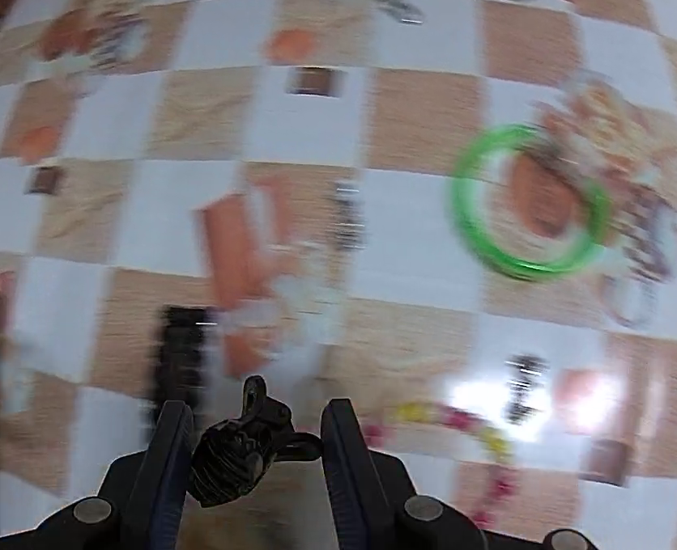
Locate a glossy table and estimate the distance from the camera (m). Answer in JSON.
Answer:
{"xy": [430, 129], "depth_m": 0.250}

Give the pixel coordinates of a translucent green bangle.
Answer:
(527, 213)

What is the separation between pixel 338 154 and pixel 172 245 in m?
0.10

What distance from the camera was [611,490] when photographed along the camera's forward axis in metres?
0.19

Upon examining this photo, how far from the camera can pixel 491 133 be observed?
0.25m

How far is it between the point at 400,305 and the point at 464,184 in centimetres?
6.9

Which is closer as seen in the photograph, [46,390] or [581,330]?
[581,330]

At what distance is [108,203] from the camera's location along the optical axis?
10.28 inches

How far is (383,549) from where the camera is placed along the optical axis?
6.9 centimetres

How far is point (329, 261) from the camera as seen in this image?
23.7 cm

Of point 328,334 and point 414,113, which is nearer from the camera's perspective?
point 328,334

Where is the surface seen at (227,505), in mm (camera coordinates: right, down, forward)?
(-49, 108, 211)

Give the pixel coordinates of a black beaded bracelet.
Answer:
[177, 363]

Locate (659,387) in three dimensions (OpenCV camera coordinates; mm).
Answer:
(159, 51, 202)

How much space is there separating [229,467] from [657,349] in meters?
0.21

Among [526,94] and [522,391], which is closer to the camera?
[522,391]

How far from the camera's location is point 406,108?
0.26 m

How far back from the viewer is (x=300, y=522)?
206 millimetres

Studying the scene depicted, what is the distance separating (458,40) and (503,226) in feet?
0.39

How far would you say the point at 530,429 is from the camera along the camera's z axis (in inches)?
8.10
